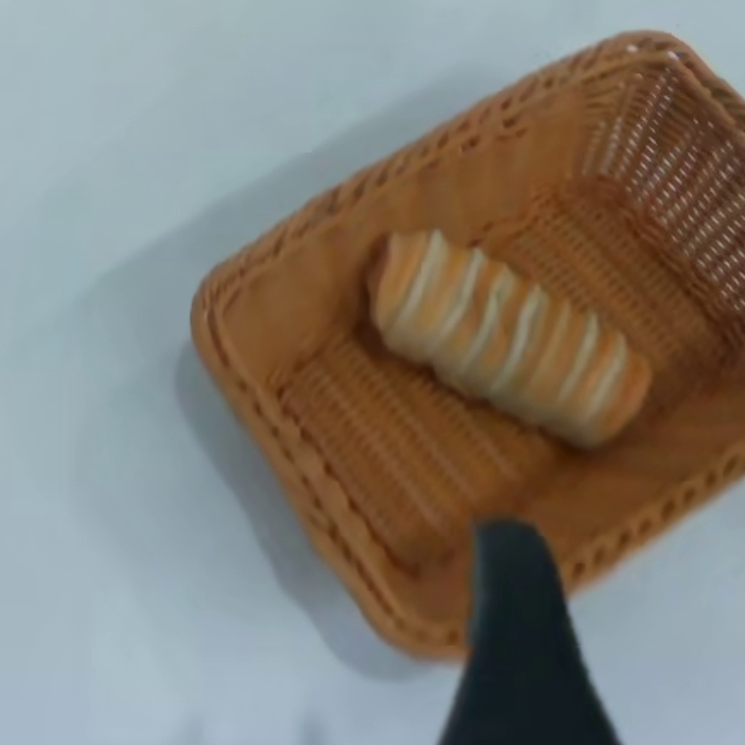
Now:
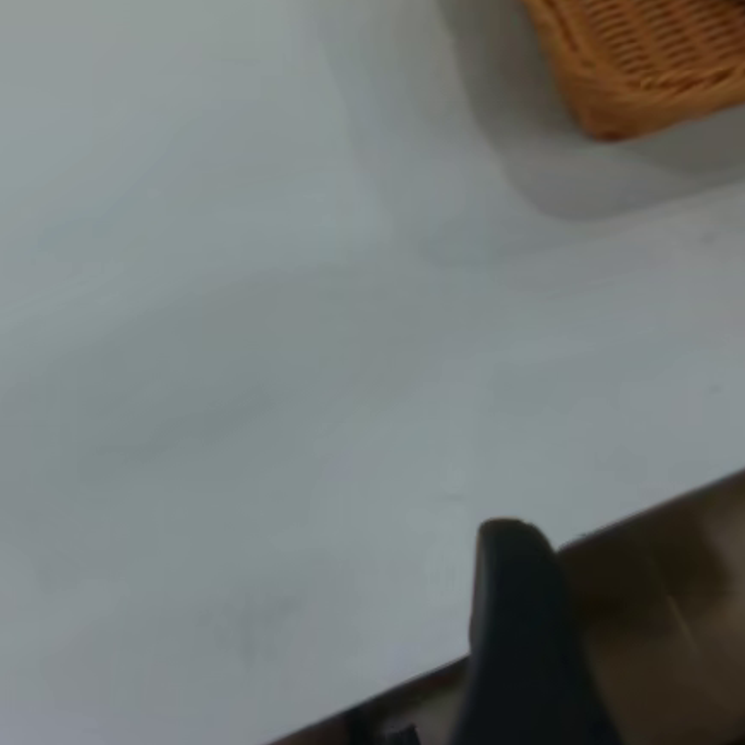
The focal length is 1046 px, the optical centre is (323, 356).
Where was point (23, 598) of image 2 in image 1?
out of view
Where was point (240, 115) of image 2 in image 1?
[66, 663]
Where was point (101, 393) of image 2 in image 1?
out of view
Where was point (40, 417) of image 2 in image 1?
out of view
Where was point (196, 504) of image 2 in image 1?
out of view
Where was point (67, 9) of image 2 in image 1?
out of view
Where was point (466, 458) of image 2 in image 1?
out of view
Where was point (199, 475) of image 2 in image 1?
out of view
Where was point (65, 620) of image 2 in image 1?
out of view
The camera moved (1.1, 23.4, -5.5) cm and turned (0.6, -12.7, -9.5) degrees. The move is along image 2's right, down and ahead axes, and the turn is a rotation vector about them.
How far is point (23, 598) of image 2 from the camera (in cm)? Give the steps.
Match in image 1: out of view, so can't triangulate
Depth: about 40.7 cm
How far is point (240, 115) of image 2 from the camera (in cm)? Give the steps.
Match in image 1: (66, 663)
Lens distortion: small
Corrected for the turn = (66, 663) rotated by (-0.6, 12.7, 9.5) degrees = (255, 638)
Disparity in y = 638 - 115 = 523 px
Pixels from centre = 638 - 356 = 282 px
Depth = (focal length * move down - pixels from centre * move ahead) / disparity = (1046 * 23.4 - 282 * (-5.5)) / 523 = (24476.4 - (-1551)) / 523 = 26027.4 / 523 = 49.8 cm
